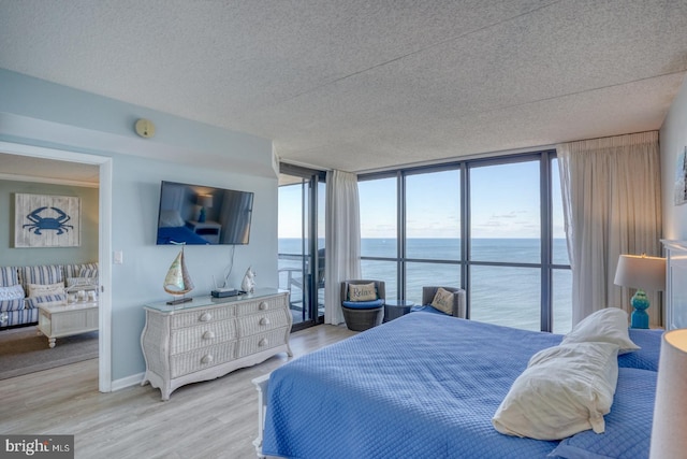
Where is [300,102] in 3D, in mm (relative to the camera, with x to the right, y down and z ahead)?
(-340, -992, 2779)

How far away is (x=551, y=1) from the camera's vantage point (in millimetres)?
1566

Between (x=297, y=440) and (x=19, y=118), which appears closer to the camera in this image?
(x=297, y=440)

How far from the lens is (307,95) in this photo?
2.63 metres

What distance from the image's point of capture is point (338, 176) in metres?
5.51

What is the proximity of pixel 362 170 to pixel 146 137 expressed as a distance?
130 inches

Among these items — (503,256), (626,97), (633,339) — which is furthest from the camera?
(503,256)

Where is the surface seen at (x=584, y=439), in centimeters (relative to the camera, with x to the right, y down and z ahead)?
(78, 68, 115)

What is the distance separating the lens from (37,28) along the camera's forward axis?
1.78 meters

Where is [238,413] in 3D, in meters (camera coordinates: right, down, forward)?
(-0.80, 1.40, 2.70)

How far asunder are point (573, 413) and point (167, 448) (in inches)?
89.8

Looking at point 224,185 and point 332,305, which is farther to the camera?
point 332,305

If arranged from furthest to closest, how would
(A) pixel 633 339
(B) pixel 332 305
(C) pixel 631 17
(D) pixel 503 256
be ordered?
(B) pixel 332 305 > (D) pixel 503 256 > (A) pixel 633 339 > (C) pixel 631 17

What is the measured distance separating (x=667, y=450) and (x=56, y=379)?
4342 mm

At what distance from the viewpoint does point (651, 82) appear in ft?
7.84

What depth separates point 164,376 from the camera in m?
2.94

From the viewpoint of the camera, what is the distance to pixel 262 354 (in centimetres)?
369

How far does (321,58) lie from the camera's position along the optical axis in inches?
82.0

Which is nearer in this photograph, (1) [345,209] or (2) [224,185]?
(2) [224,185]

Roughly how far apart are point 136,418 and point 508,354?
2.63m

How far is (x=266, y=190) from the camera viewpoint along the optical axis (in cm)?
436

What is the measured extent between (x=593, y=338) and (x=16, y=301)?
675 cm

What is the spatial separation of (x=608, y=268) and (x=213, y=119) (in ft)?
13.6
